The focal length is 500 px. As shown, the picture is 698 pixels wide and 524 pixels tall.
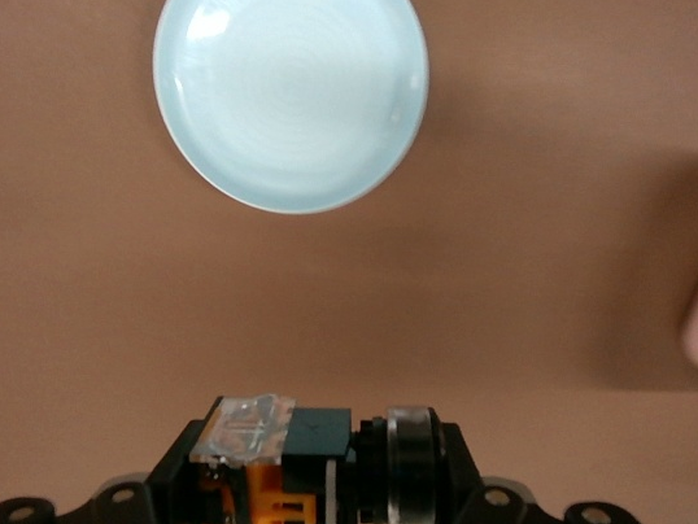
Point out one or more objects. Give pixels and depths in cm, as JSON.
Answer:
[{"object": "orange switch", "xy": [275, 480], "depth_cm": 12.3}]

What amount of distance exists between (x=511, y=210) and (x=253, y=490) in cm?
36.5

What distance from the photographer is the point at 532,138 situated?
41.0 centimetres

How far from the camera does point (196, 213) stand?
0.387 meters

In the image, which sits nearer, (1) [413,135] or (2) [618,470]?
(1) [413,135]

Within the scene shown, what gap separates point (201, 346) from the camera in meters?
0.432

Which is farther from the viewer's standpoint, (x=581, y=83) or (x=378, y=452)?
(x=581, y=83)

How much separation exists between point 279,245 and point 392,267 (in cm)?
9.9

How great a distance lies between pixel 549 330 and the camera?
491 mm

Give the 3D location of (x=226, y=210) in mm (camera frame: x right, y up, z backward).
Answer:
(-95, 39, -390)

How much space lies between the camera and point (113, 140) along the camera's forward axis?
0.356 meters

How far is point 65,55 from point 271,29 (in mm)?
136

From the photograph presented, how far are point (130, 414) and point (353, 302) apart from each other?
0.223 metres

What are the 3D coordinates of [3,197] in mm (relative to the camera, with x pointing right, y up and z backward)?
(-246, 46, -358)

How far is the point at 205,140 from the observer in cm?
35.9

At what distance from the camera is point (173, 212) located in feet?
1.257

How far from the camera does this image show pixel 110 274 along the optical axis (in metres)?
0.393

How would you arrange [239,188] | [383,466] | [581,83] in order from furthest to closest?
[581,83]
[239,188]
[383,466]
